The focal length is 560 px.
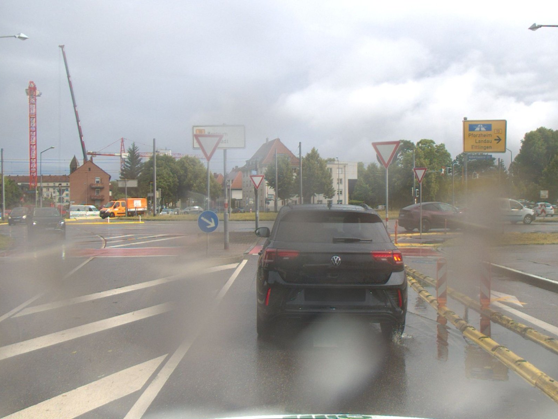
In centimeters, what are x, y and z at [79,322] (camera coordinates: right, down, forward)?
(-264, 142, 756)

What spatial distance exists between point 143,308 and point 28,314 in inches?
67.0

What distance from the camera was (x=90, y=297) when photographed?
10.1m

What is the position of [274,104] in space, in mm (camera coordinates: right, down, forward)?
(-157, -3491, 19676)

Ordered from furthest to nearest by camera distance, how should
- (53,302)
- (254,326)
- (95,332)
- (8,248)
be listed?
(8,248)
(53,302)
(95,332)
(254,326)

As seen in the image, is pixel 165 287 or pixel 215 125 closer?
pixel 165 287

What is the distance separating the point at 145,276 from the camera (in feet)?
41.9

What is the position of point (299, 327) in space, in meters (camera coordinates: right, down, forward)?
(0.22, 1.19, 6.00)

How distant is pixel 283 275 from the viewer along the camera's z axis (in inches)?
241

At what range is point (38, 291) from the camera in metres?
11.0

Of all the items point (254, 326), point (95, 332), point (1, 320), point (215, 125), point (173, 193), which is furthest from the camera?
point (215, 125)

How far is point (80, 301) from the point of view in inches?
373

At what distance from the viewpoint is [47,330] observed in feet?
23.8

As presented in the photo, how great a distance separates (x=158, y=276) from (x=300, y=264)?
7324 millimetres

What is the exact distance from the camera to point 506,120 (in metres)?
19.4

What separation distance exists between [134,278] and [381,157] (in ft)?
24.2

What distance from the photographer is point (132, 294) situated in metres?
10.1

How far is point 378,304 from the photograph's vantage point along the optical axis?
6.08m

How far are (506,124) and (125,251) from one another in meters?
14.2

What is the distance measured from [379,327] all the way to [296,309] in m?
0.91

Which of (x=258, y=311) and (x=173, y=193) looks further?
(x=173, y=193)

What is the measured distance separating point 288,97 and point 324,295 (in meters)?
14.4

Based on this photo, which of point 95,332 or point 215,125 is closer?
point 95,332
